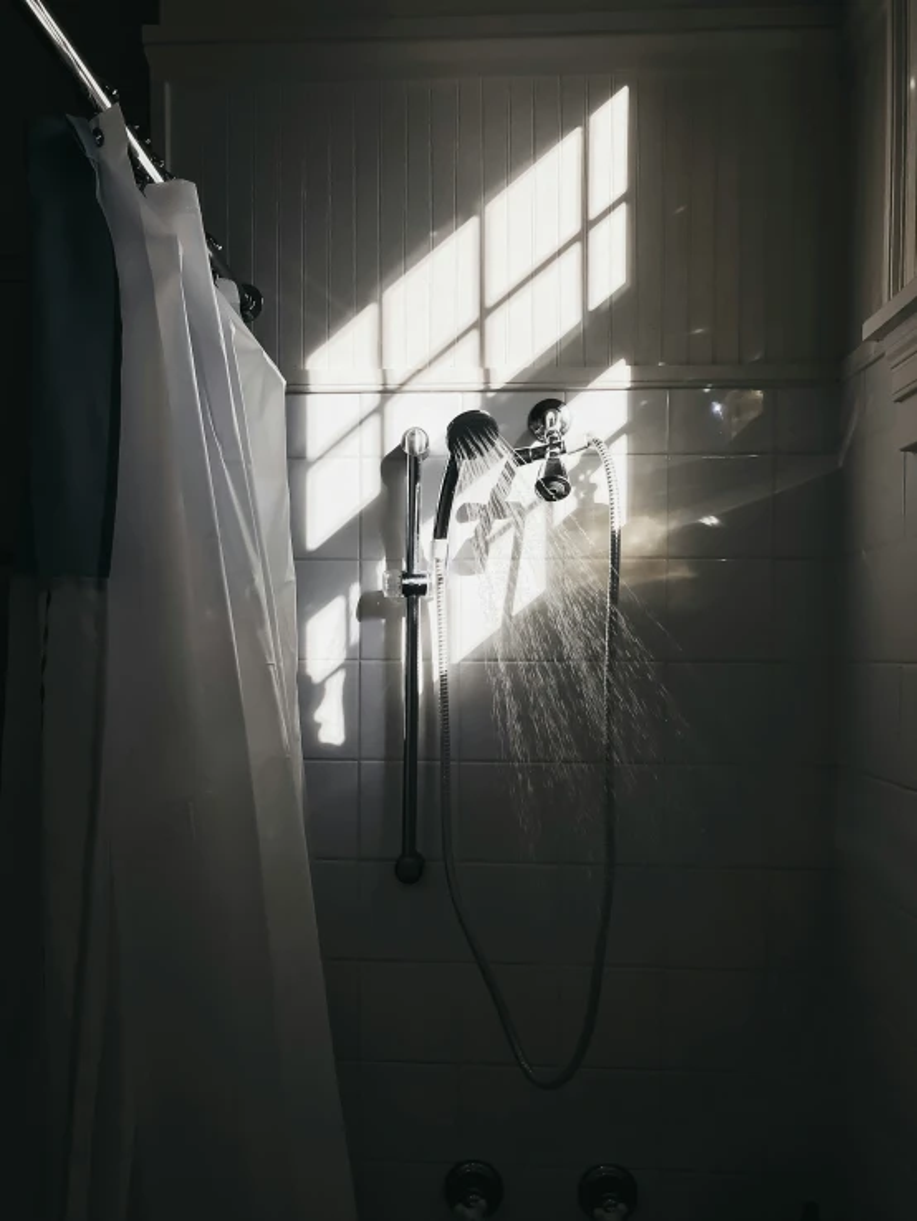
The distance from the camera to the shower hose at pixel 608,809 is 186.6 centimeters.
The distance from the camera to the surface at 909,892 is 162.4 centimeters.
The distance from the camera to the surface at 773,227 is 190.8 centimeters.
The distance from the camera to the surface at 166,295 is 137.3 centimeters.
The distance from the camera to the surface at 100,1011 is 135.0 centimeters.
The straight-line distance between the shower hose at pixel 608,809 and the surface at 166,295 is 96.9 centimeters.
